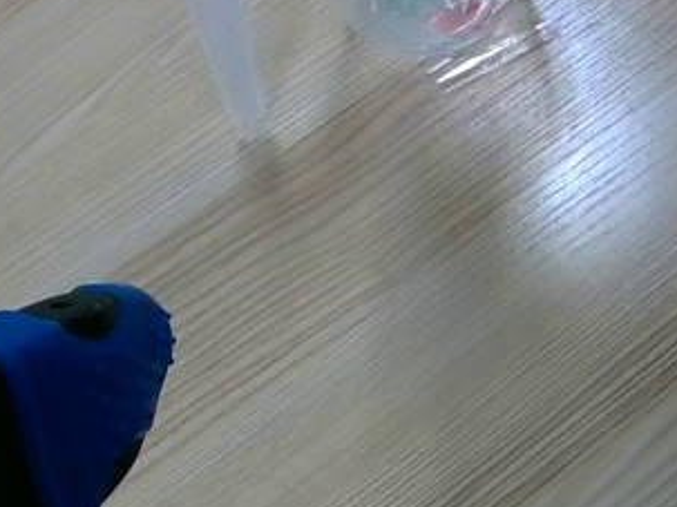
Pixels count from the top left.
depth reading for the point at (555, 414): 27.0 cm
the point at (338, 30) range from camera: 36.8 cm
3D distance between the point at (483, 347) and the point at (555, 414): 3.3 cm
larger camera distance the point at (548, 318) or the point at (94, 467): the point at (548, 318)
camera-to-point at (392, 137) distance: 33.6 cm
distance from the point at (338, 30) to the point at (463, 130): 7.7 cm
the point at (483, 347) camera range: 28.7 cm
the point at (548, 318) / the point at (94, 467) distance: 21.0 cm
